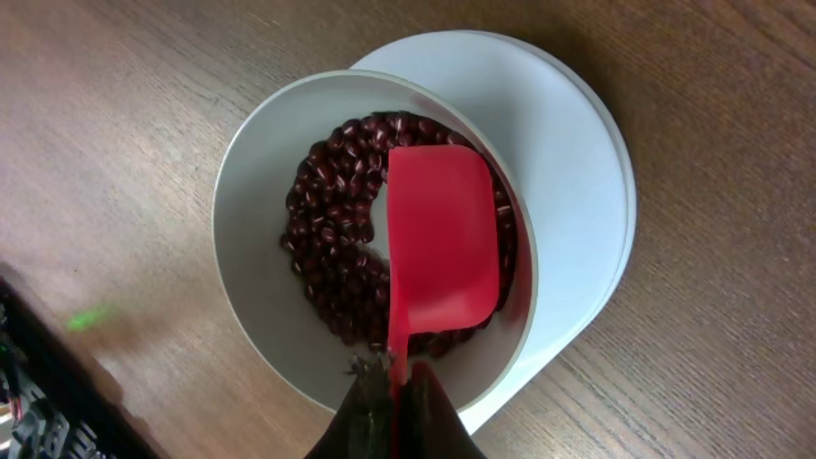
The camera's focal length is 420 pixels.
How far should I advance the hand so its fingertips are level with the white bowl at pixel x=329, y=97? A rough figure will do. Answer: 0.08m more.
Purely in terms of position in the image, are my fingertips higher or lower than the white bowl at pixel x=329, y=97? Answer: The fingertips are lower in the image.
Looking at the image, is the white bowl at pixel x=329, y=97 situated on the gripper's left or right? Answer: My answer: left.
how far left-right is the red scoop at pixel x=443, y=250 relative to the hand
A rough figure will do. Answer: 0.01m to the right, approximately.
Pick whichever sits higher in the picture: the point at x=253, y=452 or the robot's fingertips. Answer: In the picture, the robot's fingertips appear higher than the point at x=253, y=452.
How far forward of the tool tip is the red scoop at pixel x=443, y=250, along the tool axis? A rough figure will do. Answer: Around 0.03m forward.
